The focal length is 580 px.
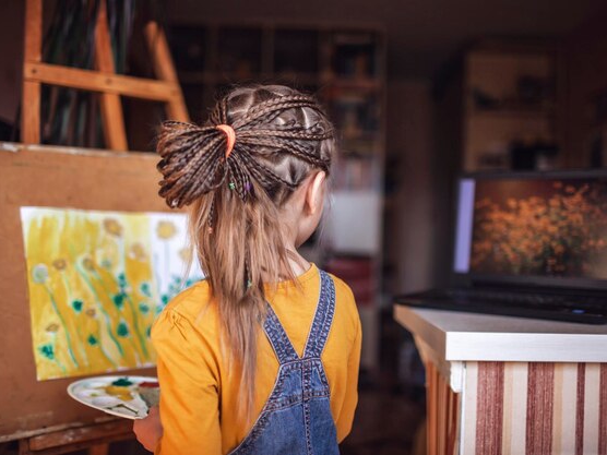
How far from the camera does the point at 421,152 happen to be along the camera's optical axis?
20.1 feet

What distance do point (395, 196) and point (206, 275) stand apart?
17.5 ft

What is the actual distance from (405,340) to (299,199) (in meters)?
3.16

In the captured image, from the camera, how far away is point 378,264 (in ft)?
14.0

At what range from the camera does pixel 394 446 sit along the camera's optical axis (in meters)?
2.49

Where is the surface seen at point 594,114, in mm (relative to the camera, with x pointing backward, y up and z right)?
(-3853, 758, 1942)

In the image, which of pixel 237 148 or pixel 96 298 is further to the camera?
pixel 96 298

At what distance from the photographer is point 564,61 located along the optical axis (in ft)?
14.4

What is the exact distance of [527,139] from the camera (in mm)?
4441

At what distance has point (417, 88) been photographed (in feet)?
20.2

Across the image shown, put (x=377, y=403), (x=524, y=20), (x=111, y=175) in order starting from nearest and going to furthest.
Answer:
1. (x=111, y=175)
2. (x=377, y=403)
3. (x=524, y=20)

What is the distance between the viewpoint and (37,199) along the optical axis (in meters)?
1.19

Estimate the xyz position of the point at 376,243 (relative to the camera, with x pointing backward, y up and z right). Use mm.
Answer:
(-4232, -120, 532)

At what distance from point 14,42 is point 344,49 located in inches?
106

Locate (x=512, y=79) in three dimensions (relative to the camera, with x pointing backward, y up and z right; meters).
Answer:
(-4.44, 1.14, 1.61)

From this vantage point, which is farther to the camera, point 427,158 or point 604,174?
point 427,158

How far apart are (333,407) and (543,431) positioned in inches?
13.5

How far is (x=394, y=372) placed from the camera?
13.0 ft

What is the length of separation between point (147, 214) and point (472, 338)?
80 centimetres

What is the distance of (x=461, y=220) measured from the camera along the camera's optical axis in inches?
53.0

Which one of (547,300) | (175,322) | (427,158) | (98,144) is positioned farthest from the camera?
(427,158)

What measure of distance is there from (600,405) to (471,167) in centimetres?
373

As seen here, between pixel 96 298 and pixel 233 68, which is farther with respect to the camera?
pixel 233 68
